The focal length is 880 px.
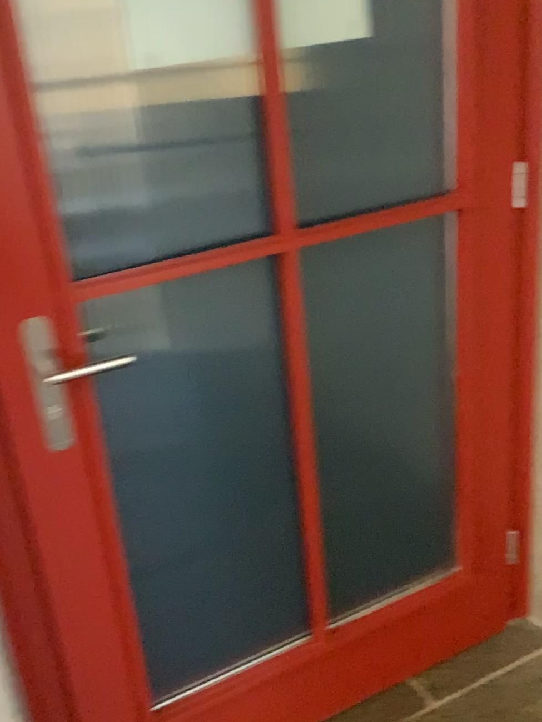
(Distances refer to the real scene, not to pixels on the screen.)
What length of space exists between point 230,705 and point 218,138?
1135mm

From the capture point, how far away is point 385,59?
5.04 feet

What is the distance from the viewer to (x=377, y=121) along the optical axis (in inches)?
62.1

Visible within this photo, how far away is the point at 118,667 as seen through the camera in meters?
1.64

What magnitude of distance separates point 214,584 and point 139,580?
0.56ft

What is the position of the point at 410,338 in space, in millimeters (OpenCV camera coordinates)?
(284, -45, 1792)

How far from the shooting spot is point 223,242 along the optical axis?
1.48 metres

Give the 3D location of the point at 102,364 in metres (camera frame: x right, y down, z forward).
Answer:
(-0.28, 0.00, 1.46)

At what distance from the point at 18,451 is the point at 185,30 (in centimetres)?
71

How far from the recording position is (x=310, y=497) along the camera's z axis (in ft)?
5.58

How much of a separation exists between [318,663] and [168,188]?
108cm

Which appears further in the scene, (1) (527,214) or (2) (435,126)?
(1) (527,214)

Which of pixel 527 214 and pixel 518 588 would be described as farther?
pixel 518 588

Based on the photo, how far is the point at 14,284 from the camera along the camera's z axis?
1.31 meters

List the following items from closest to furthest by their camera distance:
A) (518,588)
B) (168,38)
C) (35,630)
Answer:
(168,38), (35,630), (518,588)

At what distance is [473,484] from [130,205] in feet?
3.39

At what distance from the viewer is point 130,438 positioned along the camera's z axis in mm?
1543

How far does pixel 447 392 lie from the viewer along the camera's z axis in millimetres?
1892

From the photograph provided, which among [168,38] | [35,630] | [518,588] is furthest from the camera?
[518,588]

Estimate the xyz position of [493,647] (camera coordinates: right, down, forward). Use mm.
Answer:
(535, 687, 2115)

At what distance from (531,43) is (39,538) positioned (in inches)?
48.9

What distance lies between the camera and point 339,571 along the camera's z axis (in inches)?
74.1

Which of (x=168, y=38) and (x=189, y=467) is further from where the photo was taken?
(x=189, y=467)
